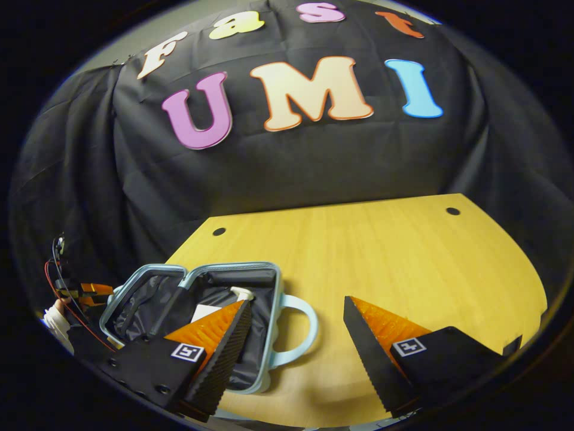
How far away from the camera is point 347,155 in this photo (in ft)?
1.951

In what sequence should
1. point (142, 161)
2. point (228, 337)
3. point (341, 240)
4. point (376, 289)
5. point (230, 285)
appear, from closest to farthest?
point (228, 337) < point (376, 289) < point (230, 285) < point (341, 240) < point (142, 161)

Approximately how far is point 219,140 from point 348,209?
536 millimetres

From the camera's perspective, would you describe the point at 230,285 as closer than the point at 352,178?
Yes

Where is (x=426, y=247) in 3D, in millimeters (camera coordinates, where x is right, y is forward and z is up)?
(357, 390, -90)

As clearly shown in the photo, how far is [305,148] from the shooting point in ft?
1.980

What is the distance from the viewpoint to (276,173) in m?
0.665

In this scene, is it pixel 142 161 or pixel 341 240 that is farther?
pixel 142 161

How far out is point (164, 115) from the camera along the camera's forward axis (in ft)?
1.824

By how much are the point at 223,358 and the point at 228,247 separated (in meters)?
0.555

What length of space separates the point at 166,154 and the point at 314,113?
0.610m

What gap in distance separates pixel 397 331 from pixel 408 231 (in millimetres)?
480

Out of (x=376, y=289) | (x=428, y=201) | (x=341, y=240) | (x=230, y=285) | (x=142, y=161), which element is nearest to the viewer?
(x=376, y=289)

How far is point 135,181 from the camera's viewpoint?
2.305 ft

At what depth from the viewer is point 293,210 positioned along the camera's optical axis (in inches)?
29.30

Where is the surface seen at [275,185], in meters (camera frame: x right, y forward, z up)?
(-0.040, 0.690, 0.125)

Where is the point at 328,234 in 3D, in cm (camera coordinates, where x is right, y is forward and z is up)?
(12.1, 54.8, -6.4)

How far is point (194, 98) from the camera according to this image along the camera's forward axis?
516 millimetres

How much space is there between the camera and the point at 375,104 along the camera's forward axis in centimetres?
48.3

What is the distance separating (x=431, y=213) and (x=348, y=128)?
0.425 m

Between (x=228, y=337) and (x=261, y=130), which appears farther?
(x=261, y=130)

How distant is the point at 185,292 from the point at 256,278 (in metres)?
0.167

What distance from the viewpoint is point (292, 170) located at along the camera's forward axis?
65.1 centimetres
